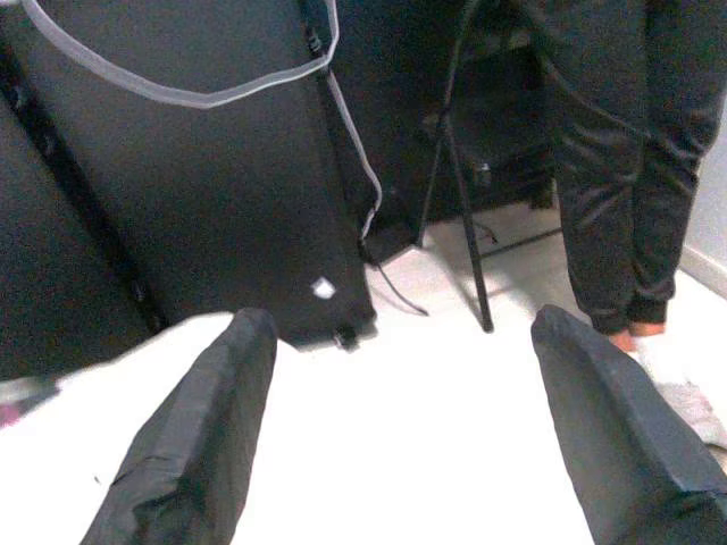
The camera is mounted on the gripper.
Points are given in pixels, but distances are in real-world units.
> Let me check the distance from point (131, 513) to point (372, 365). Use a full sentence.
The direct distance between point (131, 513) and point (372, 365) works out to 1.057 m.
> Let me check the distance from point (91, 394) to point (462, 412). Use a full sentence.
The direct distance between point (91, 394) and point (462, 412) works out to 0.741 m.
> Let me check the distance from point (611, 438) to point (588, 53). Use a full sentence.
The direct distance between point (611, 438) and point (588, 53) works out to 0.709 m.
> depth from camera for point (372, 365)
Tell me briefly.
From the lens, point (372, 365) is about 1.096 m away.
